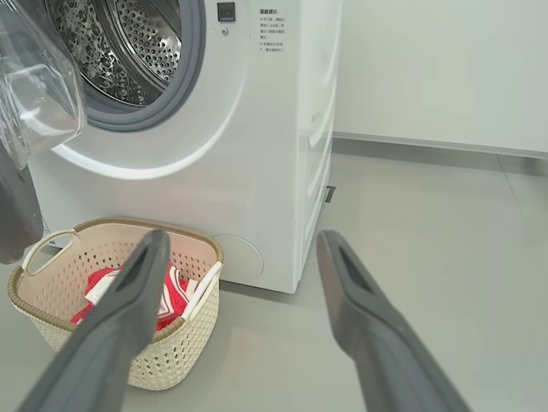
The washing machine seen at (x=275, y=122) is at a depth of 49 cm.
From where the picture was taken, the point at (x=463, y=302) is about 68 cm away.
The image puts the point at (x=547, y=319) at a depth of 65 cm.
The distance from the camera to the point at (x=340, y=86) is 104 cm.
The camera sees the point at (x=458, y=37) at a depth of 91 cm.
